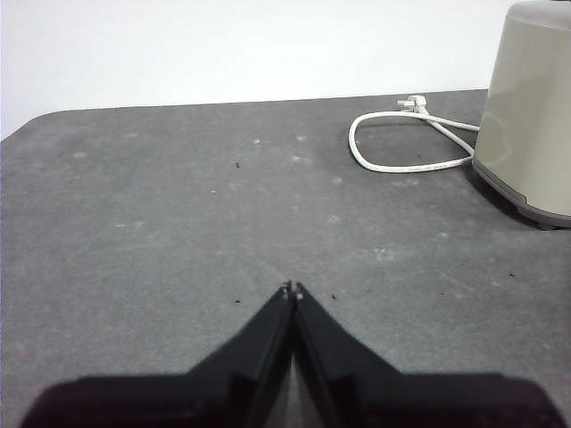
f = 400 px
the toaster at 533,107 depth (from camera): 350 millimetres
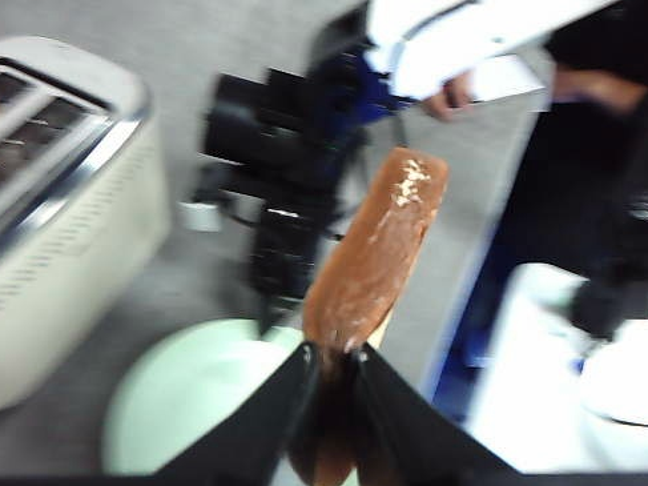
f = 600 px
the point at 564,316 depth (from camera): 616 millimetres
